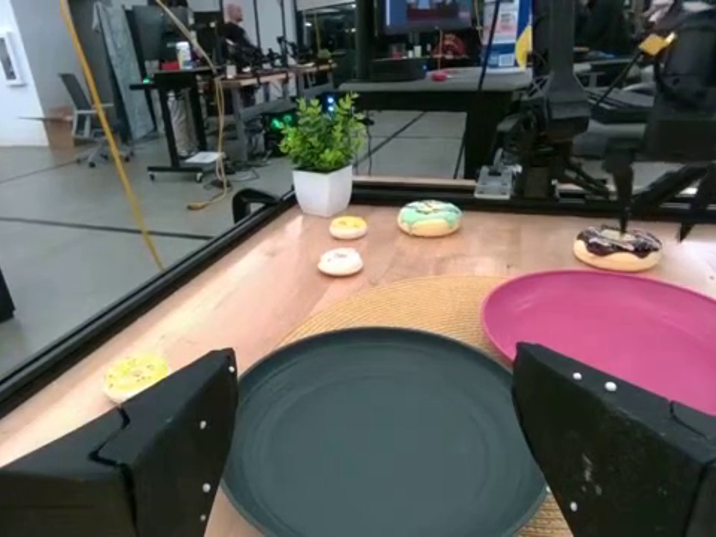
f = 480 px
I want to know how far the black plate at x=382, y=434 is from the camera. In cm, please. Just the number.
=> 30.1
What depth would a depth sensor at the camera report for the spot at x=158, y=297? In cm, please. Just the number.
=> 49.2
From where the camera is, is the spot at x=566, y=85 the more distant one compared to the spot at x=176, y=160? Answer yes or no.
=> No.
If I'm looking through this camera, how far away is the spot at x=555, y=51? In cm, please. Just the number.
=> 63.0
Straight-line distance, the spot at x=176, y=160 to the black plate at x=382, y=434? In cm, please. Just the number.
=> 468.2
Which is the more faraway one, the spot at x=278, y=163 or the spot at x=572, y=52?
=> spot at x=278, y=163
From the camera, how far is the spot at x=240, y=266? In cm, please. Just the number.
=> 57.0
